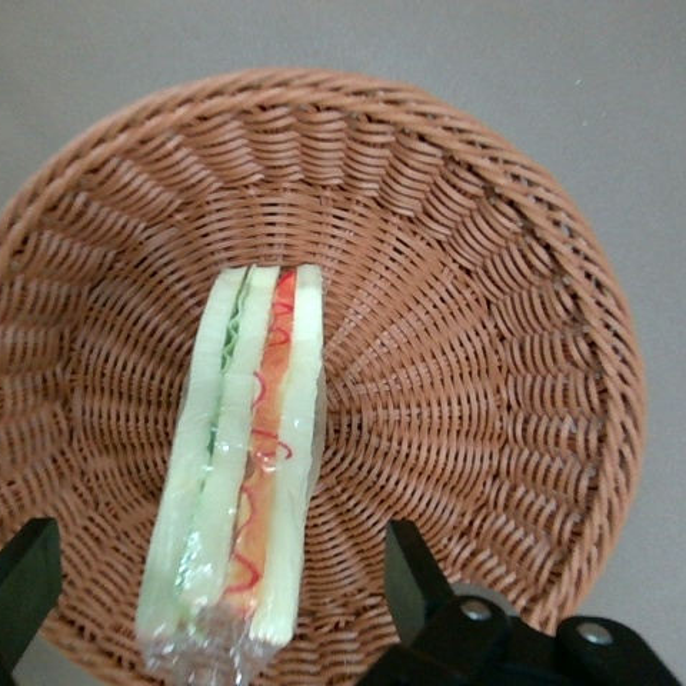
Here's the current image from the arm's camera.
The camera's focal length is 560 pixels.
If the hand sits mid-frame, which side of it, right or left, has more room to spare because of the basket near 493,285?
left
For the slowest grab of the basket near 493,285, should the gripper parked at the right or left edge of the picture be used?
left
